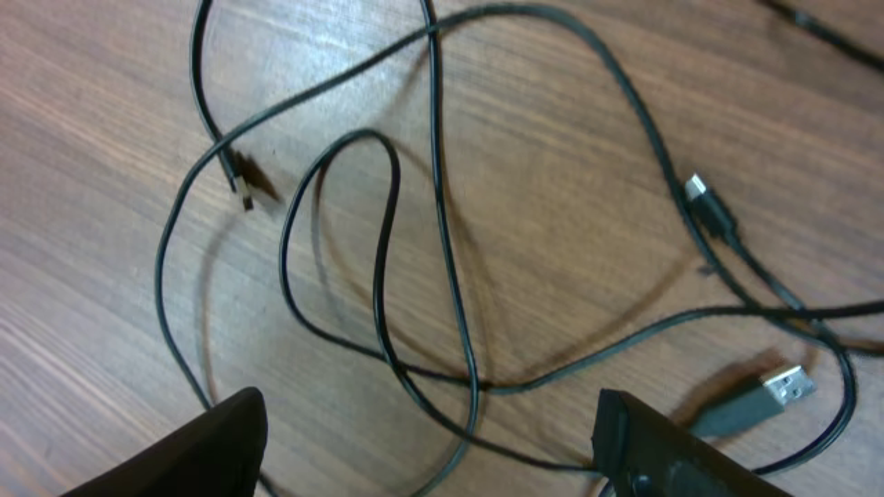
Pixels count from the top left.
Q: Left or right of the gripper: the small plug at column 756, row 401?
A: right
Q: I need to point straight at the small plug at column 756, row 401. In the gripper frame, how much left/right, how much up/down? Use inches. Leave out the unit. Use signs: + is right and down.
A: (4.6, 1.9)
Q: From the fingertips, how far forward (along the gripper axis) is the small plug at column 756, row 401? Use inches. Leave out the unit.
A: 2.1
